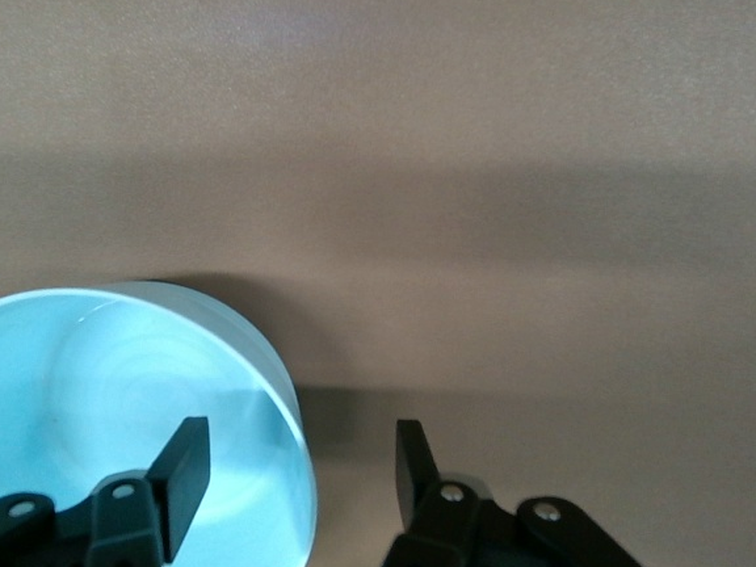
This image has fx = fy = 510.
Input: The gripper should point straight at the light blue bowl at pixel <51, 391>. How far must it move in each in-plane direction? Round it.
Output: Left by 3 inches and up by 1 inch
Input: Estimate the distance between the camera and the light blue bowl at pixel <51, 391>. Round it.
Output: 7 inches
